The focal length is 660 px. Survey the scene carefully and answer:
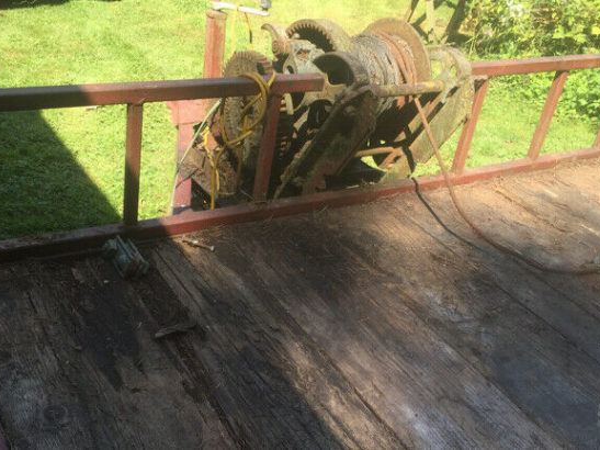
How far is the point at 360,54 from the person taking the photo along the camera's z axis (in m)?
4.55

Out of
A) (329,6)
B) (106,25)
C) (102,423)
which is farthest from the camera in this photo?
(329,6)

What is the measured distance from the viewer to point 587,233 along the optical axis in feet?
15.3

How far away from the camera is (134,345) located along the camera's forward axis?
2.80 meters

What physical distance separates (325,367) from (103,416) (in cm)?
97

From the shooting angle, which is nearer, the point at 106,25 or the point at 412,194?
the point at 412,194

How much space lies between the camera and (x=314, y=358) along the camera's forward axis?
2948 millimetres

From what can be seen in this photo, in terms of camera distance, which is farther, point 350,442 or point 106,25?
point 106,25

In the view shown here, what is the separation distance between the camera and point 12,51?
9.62 meters

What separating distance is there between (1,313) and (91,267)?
51cm

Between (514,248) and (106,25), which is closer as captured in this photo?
(514,248)

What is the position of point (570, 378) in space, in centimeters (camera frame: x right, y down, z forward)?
(129, 73, 316)

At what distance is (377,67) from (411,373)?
2.42m

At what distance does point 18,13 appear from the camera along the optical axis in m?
10.9

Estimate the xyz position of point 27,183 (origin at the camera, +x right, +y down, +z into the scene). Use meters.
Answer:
(-2.75, -0.42, 6.58)

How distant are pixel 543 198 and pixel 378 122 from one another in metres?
1.39

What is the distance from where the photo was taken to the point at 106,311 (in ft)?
9.72

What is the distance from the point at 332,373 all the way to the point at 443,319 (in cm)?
80

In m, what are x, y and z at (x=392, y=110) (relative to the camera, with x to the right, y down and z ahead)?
(0.66, -0.82, 4.74)

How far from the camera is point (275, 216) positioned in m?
3.95

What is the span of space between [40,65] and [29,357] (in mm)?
7752

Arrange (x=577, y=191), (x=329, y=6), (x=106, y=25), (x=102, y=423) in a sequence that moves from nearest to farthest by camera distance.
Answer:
(x=102, y=423)
(x=577, y=191)
(x=106, y=25)
(x=329, y=6)

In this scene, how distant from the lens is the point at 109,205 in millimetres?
6645
